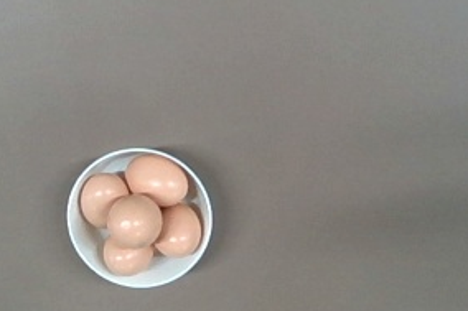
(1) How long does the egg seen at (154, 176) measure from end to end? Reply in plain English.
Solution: The actual length of the egg seen at (154, 176) is close to 2.1 inches.
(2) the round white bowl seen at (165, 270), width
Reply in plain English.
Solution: The span of the round white bowl seen at (165, 270) from edge to edge is 4.7 inches.
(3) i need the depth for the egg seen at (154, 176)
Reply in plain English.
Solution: The egg seen at (154, 176) has a depth from the camera of 20.3 inches.
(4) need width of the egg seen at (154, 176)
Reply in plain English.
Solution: A grasp on the egg seen at (154, 176) requires a jaw opening of about 1.3 inches.
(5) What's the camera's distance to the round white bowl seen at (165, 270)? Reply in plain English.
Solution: From the lens, the round white bowl seen at (165, 270) is about 20.9 inches away.
